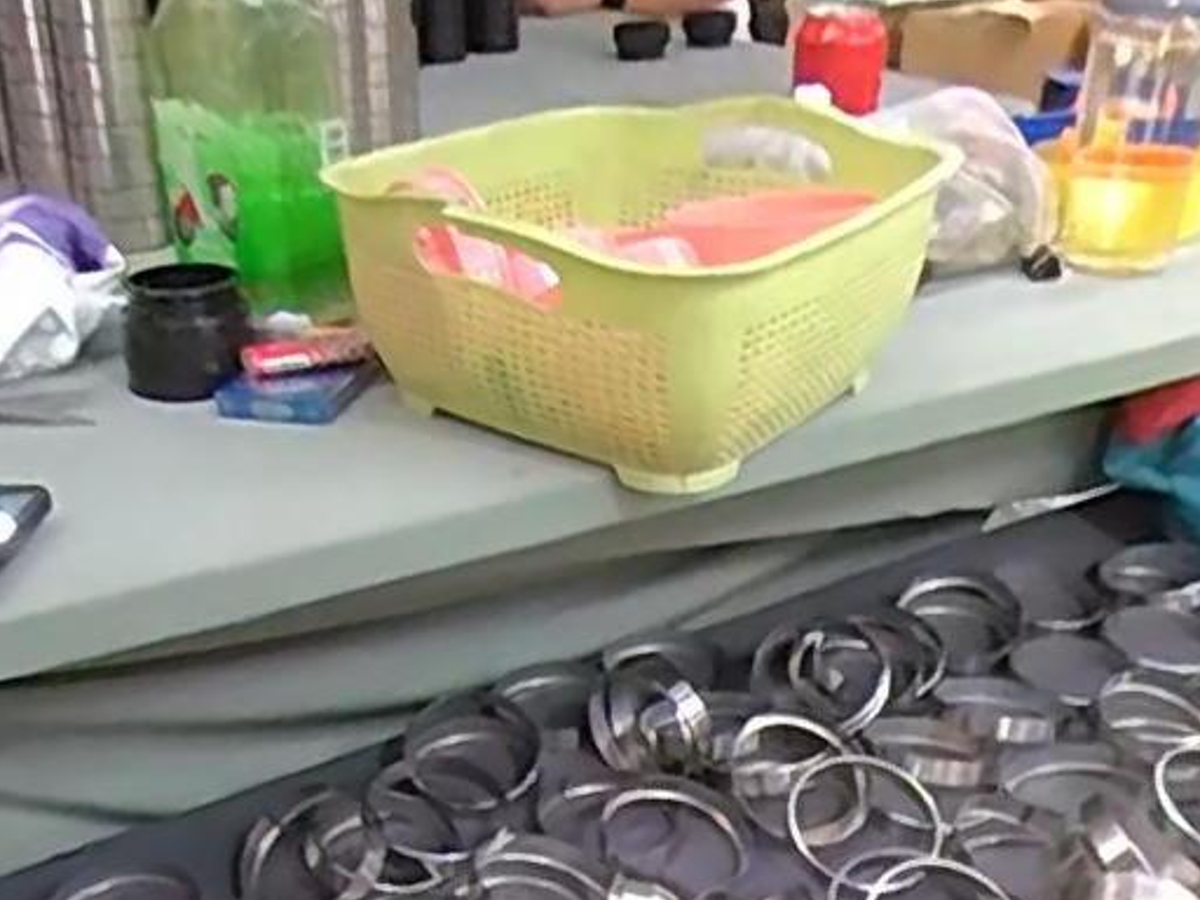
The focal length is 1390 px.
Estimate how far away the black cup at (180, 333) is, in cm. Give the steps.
Edges: (187, 262), (187, 403)
True span ≈ 7.3 cm
Span in pixels = 403 - 262 = 141 px
Distance = focal length * true span / span in pixels = 1390 * 7.3 / 141 = 72.0 cm
